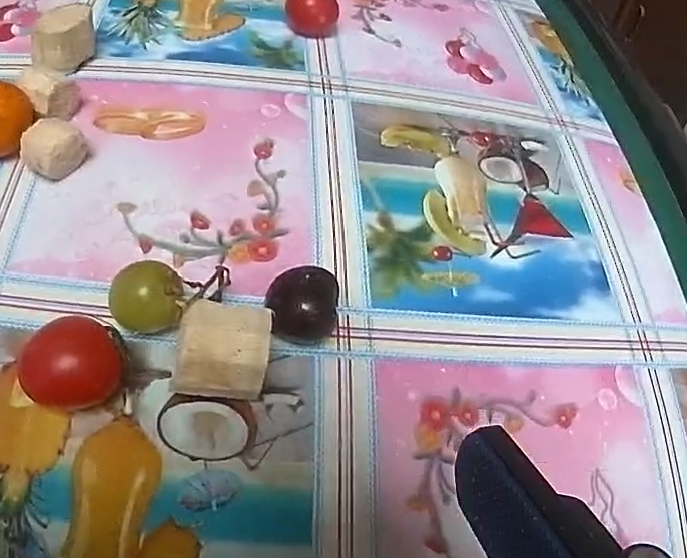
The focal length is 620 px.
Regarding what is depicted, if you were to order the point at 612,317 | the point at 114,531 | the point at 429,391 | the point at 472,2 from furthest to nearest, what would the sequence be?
the point at 472,2 → the point at 612,317 → the point at 429,391 → the point at 114,531

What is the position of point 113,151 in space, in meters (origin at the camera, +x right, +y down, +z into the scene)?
(-0.102, -0.057, 0.258)

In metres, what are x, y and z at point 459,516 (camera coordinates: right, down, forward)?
(0.042, 0.079, 0.195)

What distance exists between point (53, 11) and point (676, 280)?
1.153 ft

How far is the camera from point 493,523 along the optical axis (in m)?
0.100

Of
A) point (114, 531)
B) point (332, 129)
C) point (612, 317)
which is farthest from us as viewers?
point (332, 129)

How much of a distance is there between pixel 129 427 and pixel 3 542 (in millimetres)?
57

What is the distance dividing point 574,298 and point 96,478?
0.208m

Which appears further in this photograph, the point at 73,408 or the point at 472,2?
the point at 472,2

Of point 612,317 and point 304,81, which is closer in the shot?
point 612,317

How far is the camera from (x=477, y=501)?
106 mm

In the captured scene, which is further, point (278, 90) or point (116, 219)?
point (278, 90)

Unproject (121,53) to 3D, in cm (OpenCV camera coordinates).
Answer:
(-11.6, -12.3, 30.1)

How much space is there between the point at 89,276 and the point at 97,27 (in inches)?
7.02

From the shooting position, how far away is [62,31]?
0.262m

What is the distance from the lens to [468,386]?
22.7 cm

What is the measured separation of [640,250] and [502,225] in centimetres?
8.3

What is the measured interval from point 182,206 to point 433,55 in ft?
0.638

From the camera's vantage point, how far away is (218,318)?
0.189 m

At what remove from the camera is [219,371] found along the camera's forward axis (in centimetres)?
18.5

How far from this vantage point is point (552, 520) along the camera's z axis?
0.085 metres

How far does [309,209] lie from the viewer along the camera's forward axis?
0.858 feet

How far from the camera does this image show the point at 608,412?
0.233 metres
